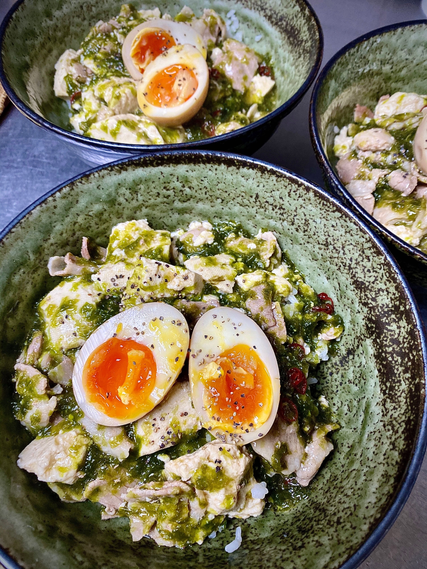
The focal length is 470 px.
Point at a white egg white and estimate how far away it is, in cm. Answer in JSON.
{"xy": [215, 343], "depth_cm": 19.1}
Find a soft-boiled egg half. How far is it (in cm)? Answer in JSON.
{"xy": [232, 376], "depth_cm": 18.5}
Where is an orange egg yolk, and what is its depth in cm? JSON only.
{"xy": [238, 389], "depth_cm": 18.3}
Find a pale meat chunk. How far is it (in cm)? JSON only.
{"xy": [215, 470], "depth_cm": 17.4}
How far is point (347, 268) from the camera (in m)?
0.194
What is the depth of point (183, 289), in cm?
20.5
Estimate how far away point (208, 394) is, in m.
0.181
